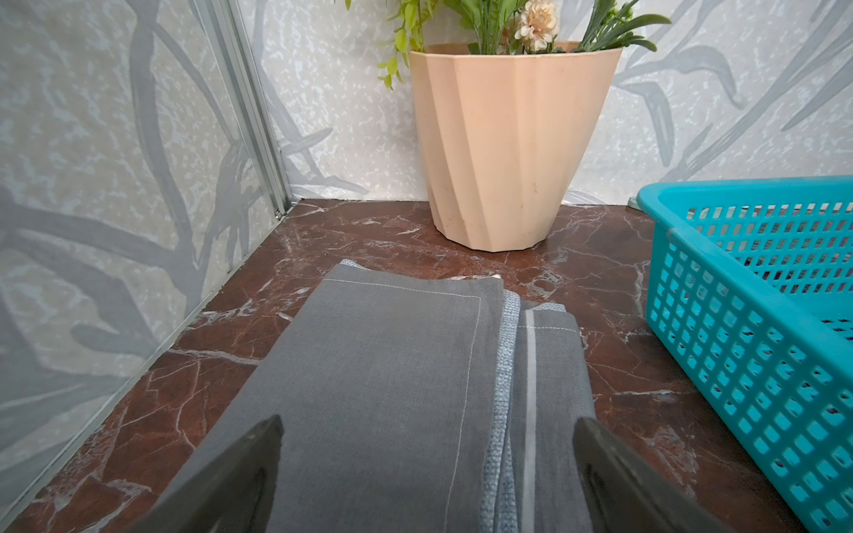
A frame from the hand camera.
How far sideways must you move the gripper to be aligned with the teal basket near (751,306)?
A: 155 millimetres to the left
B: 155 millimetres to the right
B
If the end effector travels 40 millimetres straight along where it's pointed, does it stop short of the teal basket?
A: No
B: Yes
B
